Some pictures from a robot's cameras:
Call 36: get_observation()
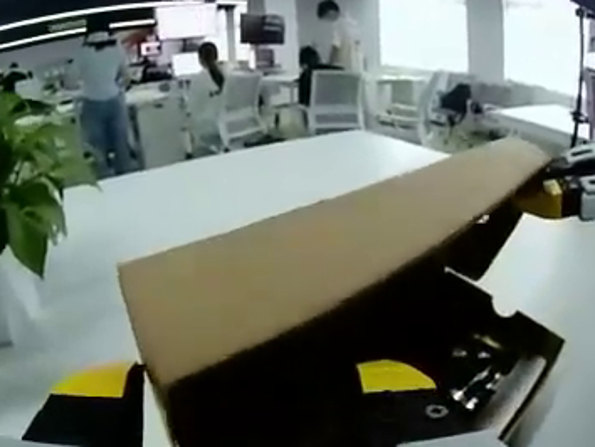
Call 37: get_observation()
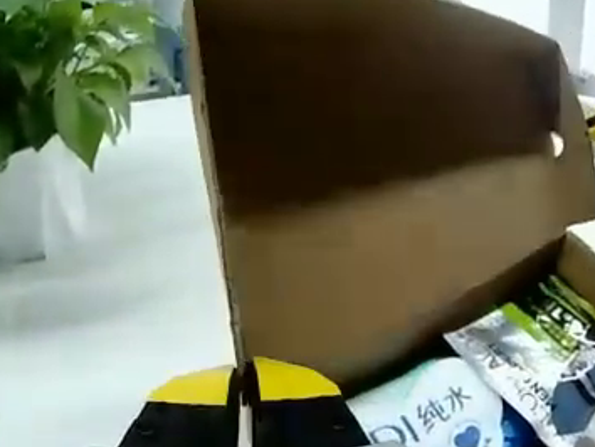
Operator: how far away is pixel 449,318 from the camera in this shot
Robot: 0.20 meters.
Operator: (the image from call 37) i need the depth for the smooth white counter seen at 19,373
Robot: 0.20 meters.
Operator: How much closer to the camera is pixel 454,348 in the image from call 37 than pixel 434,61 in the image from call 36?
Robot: 4.59 meters.
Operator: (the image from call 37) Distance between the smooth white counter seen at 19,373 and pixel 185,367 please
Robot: 0.14 meters.
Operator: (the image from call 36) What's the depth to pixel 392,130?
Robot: 2.68 meters.
